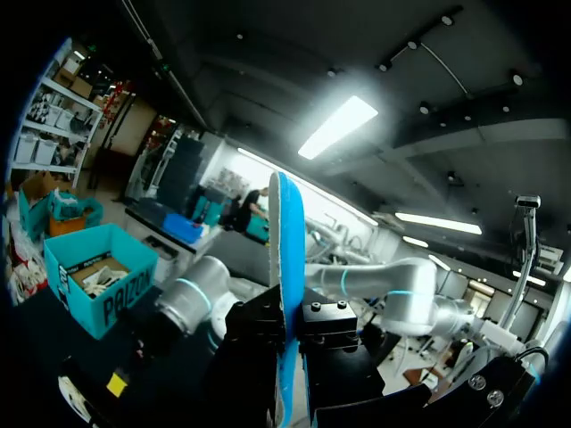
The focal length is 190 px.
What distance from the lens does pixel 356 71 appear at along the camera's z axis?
5.475ft

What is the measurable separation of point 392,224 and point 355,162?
8.224ft

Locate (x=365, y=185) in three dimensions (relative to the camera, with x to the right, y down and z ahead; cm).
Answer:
(191.1, -86.4, 449.5)

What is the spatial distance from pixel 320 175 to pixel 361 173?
108.9 cm

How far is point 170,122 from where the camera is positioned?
139.63 inches

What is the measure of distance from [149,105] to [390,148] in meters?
5.021

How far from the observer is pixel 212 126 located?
409.2cm

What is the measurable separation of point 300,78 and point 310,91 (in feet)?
0.906

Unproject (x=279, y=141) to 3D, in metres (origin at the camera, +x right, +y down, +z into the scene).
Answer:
(-0.263, -1.944, 4.450)

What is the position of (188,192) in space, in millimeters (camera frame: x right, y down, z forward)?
(-1048, -277, 1737)

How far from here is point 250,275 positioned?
137.4 cm

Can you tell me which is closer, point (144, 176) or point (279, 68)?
point (279, 68)

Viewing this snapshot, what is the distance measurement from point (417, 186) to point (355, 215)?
7.178ft

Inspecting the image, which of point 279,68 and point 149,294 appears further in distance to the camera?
point 279,68

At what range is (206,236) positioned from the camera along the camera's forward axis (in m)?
1.746

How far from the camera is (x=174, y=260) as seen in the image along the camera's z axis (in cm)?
164.9

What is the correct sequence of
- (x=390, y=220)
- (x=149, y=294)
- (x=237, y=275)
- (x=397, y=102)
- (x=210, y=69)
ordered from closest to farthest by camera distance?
(x=149, y=294) → (x=237, y=275) → (x=397, y=102) → (x=210, y=69) → (x=390, y=220)

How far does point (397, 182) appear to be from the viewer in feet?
11.366

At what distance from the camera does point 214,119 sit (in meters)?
4.020

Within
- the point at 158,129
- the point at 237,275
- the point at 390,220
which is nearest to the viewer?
the point at 237,275

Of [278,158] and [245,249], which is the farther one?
[278,158]

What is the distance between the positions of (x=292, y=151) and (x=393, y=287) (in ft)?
15.114

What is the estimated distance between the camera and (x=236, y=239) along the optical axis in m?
2.256
